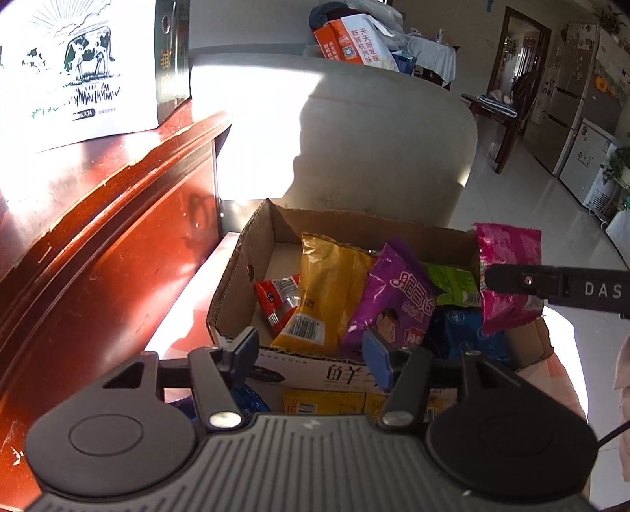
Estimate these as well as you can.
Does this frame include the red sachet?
yes
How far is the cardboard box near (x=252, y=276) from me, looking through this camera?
293 mm
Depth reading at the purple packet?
226 mm
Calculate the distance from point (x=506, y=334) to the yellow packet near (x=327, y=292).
197 mm
